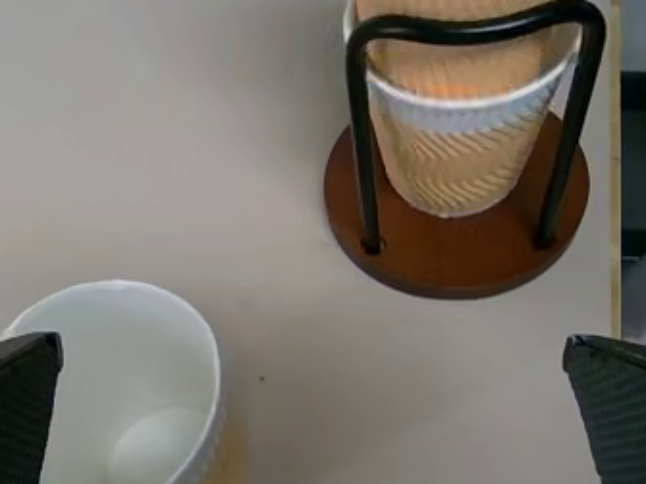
### Give an estimate of the distance between the spot at pixel (x=378, y=284) and the spot at pixel (x=469, y=6). In millimetres, please. Return JSON.
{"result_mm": 129}

### Quick one: depth of the spot at pixel (x=471, y=253)? In millimetres, please. Return JSON.
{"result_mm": 304}

### Going by depth from the camera, is the spot at pixel (x=346, y=481) the nearer one relative to the spot at pixel (x=378, y=284)? Return JSON.
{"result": true}

### Say the depth of the spot at pixel (x=436, y=280). In millimetres, please. Return JSON.
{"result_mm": 299}

### Next, the distance between the spot at pixel (x=321, y=340) and the spot at pixel (x=538, y=47). In millimetres, please. Return JSON.
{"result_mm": 133}

### Need depth of the spot at pixel (x=321, y=340) from the camera. In millimetres, please. Return JSON.
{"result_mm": 301}

### Range to the spot at pixel (x=538, y=47)? In millimetres, please. Return JSON.
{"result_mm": 232}

### Measure the spot at pixel (x=471, y=253) to the spot at pixel (x=436, y=280), straight line. In millimetres, please. Return JSON.
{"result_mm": 18}

